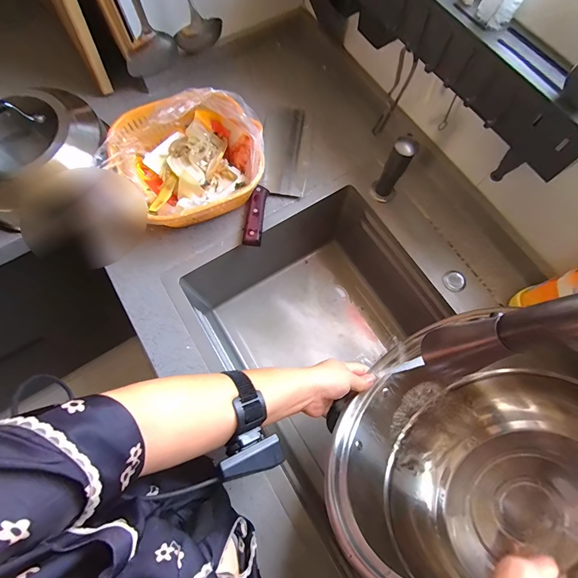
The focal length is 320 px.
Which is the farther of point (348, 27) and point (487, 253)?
point (348, 27)

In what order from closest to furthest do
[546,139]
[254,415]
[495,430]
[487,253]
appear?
1. [254,415]
2. [546,139]
3. [495,430]
4. [487,253]

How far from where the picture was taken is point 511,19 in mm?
374

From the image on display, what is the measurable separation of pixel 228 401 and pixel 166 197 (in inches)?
13.73

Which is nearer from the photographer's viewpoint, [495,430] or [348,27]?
[495,430]

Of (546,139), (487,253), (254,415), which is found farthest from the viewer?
(487,253)

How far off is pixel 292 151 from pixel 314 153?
0.044 metres

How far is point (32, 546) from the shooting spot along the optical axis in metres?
0.198

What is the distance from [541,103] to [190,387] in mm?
490

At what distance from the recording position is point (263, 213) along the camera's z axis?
0.553 metres

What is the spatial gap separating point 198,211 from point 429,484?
502mm

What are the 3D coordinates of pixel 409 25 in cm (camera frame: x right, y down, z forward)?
(16.3, -35.7, 43.4)

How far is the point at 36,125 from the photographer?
528 millimetres

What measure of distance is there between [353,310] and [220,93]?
0.494m

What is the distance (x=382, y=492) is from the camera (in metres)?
0.407

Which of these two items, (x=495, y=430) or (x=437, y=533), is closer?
(x=437, y=533)

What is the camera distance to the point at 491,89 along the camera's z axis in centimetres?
39.0

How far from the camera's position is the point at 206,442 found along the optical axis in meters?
0.314

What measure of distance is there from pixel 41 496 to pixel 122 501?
0.313 ft

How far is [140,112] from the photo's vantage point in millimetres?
540

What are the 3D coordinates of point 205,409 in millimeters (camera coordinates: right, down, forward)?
(-81, 118, 311)

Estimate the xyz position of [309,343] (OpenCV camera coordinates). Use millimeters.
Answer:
(44, 118, 699)

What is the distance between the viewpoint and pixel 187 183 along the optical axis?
0.518m
